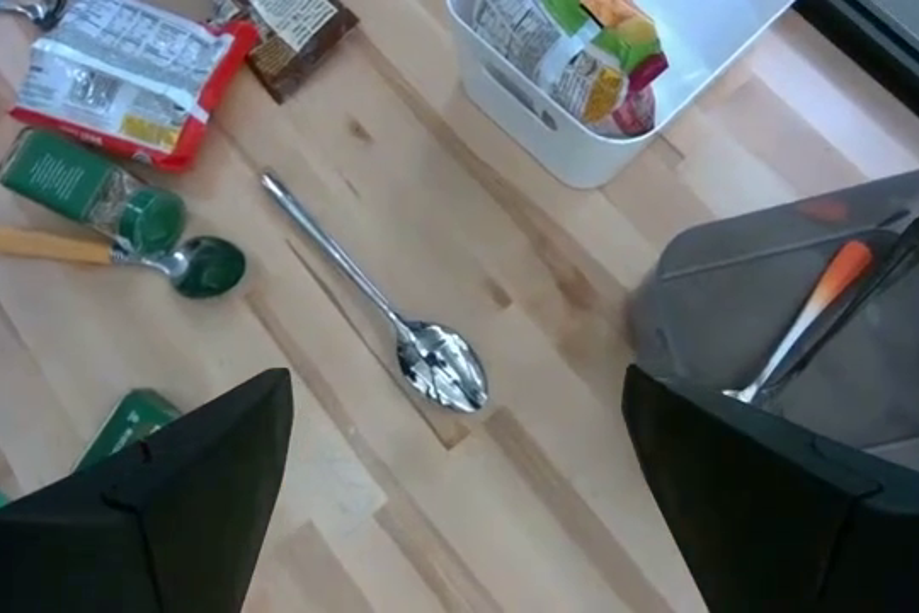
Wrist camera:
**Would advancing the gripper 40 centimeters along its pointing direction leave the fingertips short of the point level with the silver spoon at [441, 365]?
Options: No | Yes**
No

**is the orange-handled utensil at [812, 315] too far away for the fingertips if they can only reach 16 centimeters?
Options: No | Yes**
Yes

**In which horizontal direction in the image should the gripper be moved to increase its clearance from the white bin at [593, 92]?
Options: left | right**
left

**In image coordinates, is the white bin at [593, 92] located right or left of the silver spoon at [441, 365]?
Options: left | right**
right

